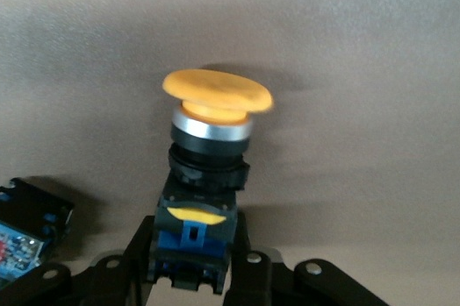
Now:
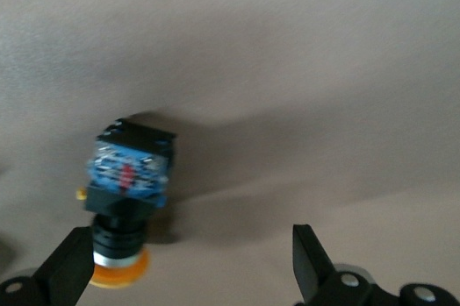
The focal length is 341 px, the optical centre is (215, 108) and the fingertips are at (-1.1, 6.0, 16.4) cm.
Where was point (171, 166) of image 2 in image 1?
[55, 244]
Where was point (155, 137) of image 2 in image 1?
[45, 208]
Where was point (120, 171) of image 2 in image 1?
out of view
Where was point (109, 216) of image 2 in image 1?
out of view
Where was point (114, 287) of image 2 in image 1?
out of view
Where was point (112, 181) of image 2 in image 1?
out of view
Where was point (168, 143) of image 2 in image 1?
[58, 217]
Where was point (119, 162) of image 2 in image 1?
out of view
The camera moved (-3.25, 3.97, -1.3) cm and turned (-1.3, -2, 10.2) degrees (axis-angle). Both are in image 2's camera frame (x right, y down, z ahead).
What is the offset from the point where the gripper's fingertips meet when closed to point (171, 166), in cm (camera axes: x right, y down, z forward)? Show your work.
Match in image 1: (55, 244)
Lens distortion: small
Without the rotation = (55, 244) rotated by (1.3, 2, -10.2) degrees = (96, 258)
Disparity in y = 258 − 166 = 92 px
Pixels from centre = 258 − 108 = 150 px
Depth = (focal length × move down − pixels from centre × move ahead) / disparity = (341 × 3.97 − 150 × (-1.3)) / 92 = (1353.77 − (-195)) / 92 = 1548.77 / 92 = 16.8 cm
Right of the camera = (x − centre x) × depth / focal length = (171 − 215) × 16.8 / 341 = -2.2 cm
Down from the camera = (y − centre y) × depth / focal length = (166 − 108) × 16.8 / 341 = 2.9 cm
Offset = (right, down, depth) − fingertips = (-2.2, 2.9, 16.8) − (-1.1, 6.0, 16.4) = (-1.1, -3.1, 0.4) cm
If I closed now, would that point be between the fingertips? no
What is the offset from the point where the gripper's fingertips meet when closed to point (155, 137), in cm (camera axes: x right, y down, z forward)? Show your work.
Match in image 1: (45, 208)
Lens distortion: small
Without the rotation = (45, 208) rotated by (1.3, 2, -10.2) degrees = (80, 225)
Disparity in y = 225 − 137 = 88 px
Pixels from centre = 225 − 108 = 117 px
Depth = (focal length × move down − pixels from centre × move ahead) / disparity = (341 × 3.97 − 117 × (-1.3)) / 88 = (1353.77 − (-152.1)) / 88 = 1505.87 / 88 = 17.1 cm
Right of the camera = (x − centre x) × depth / focal length = (155 − 215) × 17.1 / 341 = -3.0 cm
Down from the camera = (y − centre y) × depth / focal length = (137 − 108) × 17.1 / 341 = 1.5 cm
Offset = (right, down, depth) − fingertips = (-3.0, 1.5, 17.1) − (-1.1, 6.0, 16.4) = (-1.9, -4.5, 0.7) cm
If I closed now, would that point be between the fingertips? no
